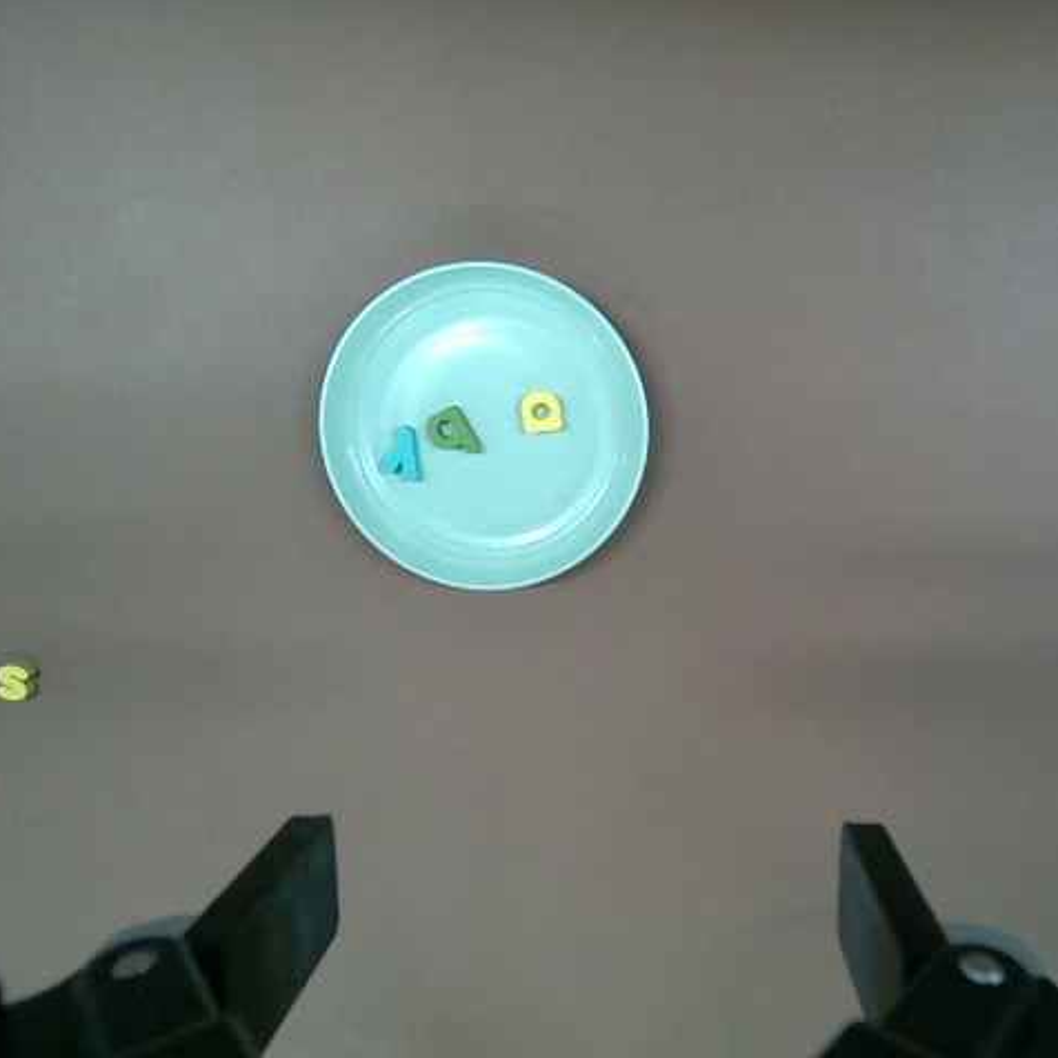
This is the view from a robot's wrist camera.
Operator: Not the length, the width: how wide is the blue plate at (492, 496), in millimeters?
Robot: Around 198 mm
